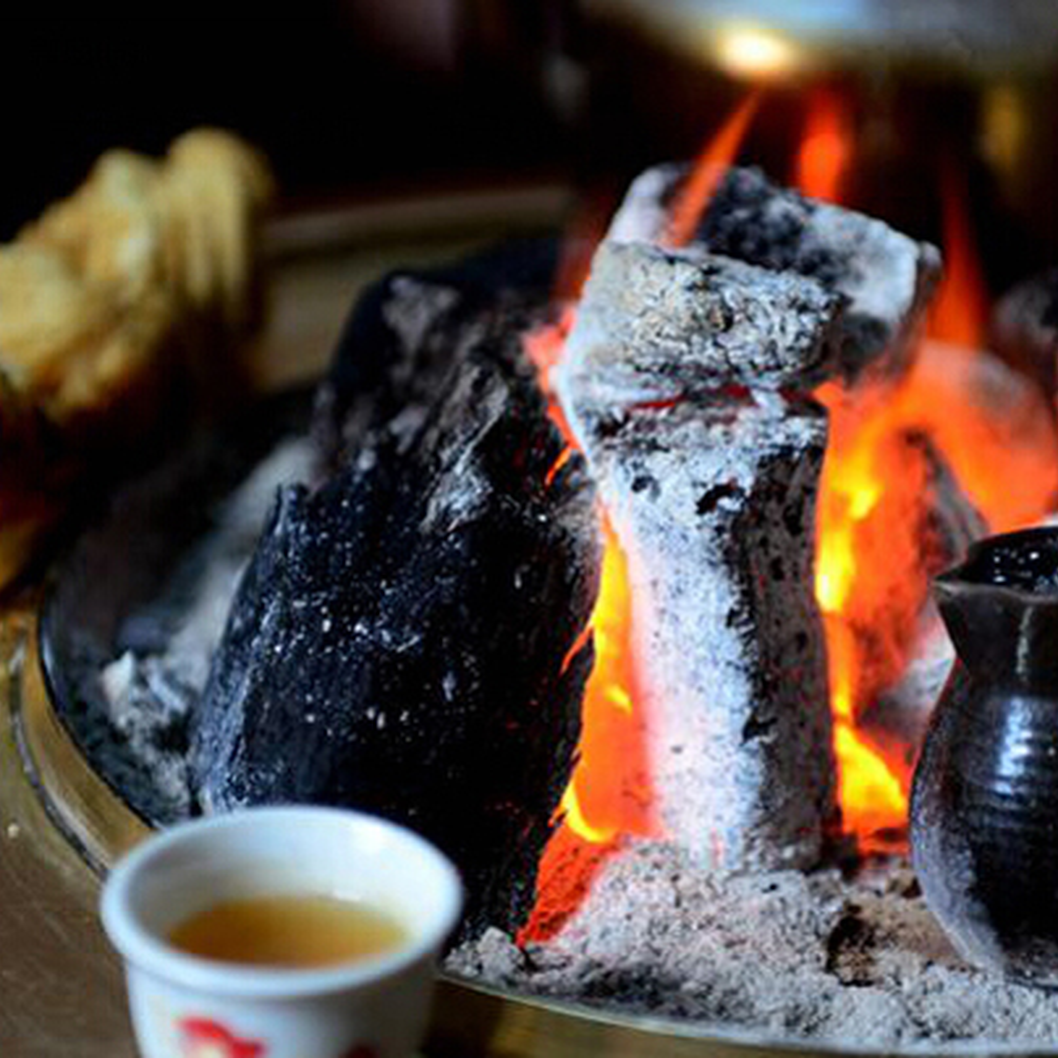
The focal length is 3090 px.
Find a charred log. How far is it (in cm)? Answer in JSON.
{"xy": [417, 614], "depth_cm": 68.7}
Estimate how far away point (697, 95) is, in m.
0.889
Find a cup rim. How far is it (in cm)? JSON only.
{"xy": [252, 975], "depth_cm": 55.1}
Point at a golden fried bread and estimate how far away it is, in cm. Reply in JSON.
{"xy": [11, 307], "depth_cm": 86.6}
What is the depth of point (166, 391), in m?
0.888
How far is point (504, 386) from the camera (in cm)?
72.5
